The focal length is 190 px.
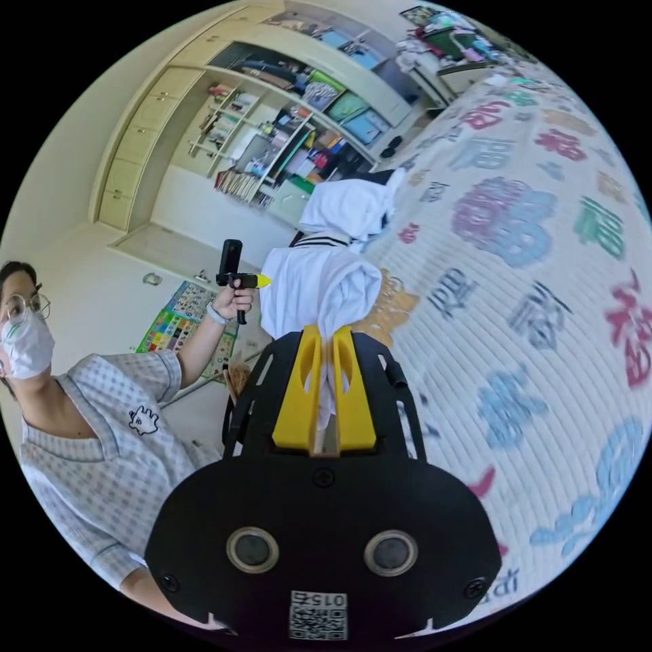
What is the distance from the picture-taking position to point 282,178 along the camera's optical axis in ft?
6.008

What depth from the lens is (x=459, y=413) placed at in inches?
6.33

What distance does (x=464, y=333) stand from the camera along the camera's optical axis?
18.6cm

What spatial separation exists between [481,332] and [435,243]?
162 mm

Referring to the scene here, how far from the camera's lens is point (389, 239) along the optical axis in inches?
13.57

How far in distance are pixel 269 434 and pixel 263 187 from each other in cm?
267.0

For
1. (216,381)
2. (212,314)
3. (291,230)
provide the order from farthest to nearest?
1. (291,230)
2. (216,381)
3. (212,314)

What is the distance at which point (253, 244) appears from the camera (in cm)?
254.0

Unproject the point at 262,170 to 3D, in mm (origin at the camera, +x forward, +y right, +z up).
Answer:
(1711, -766, 1896)

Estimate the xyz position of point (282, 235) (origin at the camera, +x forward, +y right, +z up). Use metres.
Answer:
(2.533, -0.645, 1.391)

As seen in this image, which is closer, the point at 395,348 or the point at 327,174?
the point at 395,348

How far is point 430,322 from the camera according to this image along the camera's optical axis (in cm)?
22.7

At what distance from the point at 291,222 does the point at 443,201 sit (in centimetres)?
243.1

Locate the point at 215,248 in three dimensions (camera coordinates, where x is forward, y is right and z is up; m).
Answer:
(2.421, -1.676, 1.239)

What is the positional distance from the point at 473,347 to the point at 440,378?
0.172ft

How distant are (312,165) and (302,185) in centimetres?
28.9

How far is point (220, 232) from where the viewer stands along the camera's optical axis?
227.3 cm

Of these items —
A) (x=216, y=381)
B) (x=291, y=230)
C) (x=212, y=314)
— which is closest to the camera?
(x=212, y=314)

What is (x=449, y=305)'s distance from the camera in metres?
0.211

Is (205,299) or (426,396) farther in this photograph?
(205,299)

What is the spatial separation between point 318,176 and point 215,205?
141.6 centimetres

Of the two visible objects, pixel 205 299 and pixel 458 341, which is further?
pixel 205 299

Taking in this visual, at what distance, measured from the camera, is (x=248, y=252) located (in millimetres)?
2608
